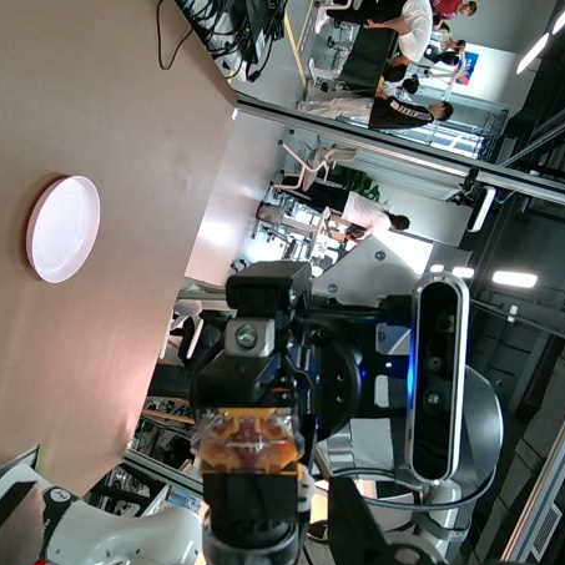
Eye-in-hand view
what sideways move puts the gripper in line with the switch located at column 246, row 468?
I'd say 20 millimetres right.
